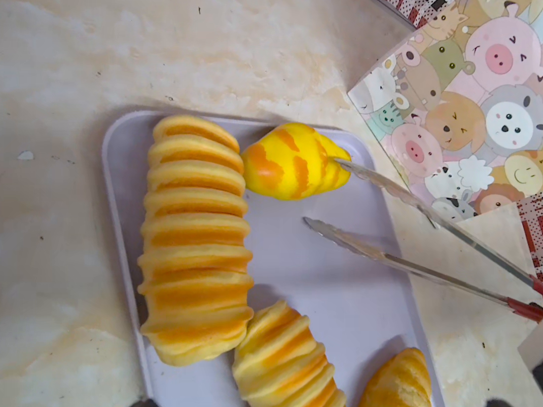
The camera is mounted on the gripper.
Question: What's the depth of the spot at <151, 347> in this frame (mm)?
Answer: That's 214 mm.

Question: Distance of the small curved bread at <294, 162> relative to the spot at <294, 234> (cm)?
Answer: approx 6.2 cm

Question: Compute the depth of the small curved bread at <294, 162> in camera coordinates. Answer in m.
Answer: Around 0.273 m.

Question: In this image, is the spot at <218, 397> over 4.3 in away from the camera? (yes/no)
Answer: yes

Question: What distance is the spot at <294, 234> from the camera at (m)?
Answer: Its depth is about 0.300 m.

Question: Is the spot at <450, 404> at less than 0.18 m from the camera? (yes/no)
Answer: no

